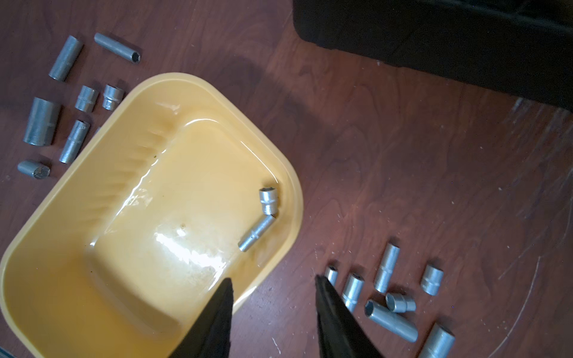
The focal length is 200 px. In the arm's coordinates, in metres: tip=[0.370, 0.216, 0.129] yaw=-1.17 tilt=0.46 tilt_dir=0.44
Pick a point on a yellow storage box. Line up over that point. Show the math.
Yellow storage box: pixel (122, 140)
Going straight down, the gripper lands at: (281, 249)
Error right in the picture ≈ -0.138 m
Error up in the picture ≈ 0.078 m
Picture right, in the arm's axes = (cos(yaw), sin(yaw)) = (cos(-1.17), sin(-1.17)) = (0.390, -0.921)
Picture up, in the arm's axes = (-sin(yaw), cos(yaw)) = (0.921, 0.390)
Move = error right * picture right + error up * picture up = -0.138 * (0.390, -0.921) + 0.078 * (0.921, 0.390) = (0.018, 0.158) m
New position = tip + move = (0.370, 0.216) + (0.018, 0.158) = (0.388, 0.374) m
Length of the move = sqrt(0.018^2 + 0.158^2) = 0.159 m
Lined up before moving (within 0.02 m)? 0.159 >= 0.02, so no
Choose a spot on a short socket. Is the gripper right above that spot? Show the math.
Short socket: pixel (268, 202)
Going straight down, the gripper lands at: (281, 249)
Error right in the picture ≈ -0.013 m
Error up in the picture ≈ 0.027 m
Picture right, in the arm's axes = (cos(yaw), sin(yaw)) = (cos(-1.17), sin(-1.17)) = (0.390, -0.921)
Picture up, in the arm's axes = (-sin(yaw), cos(yaw)) = (0.921, 0.390)
Move = error right * picture right + error up * picture up = -0.013 * (0.390, -0.921) + 0.027 * (0.921, 0.390) = (0.020, 0.023) m
New position = tip + move = (0.370, 0.216) + (0.020, 0.023) = (0.390, 0.239) m
Length of the move = sqrt(0.020^2 + 0.023^2) = 0.030 m
Lined up (within 0.02 m)? 0.030 >= 0.02, so no
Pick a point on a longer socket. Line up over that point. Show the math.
Longer socket: pixel (257, 232)
Going straight down, the gripper lands at: (281, 249)
Error right in the picture ≈ -0.025 m
Error up in the picture ≈ -0.003 m
Picture right, in the arm's axes = (cos(yaw), sin(yaw)) = (cos(-1.17), sin(-1.17)) = (0.390, -0.921)
Picture up, in the arm's axes = (-sin(yaw), cos(yaw)) = (0.921, 0.390)
Move = error right * picture right + error up * picture up = -0.025 * (0.390, -0.921) + (-0.003) * (0.921, 0.390) = (-0.013, 0.022) m
New position = tip + move = (0.370, 0.216) + (-0.013, 0.022) = (0.357, 0.238) m
Length of the move = sqrt((-0.013)^2 + 0.022^2) = 0.026 m
Lined up before moving (within 0.02 m)? 0.026 >= 0.02, so no
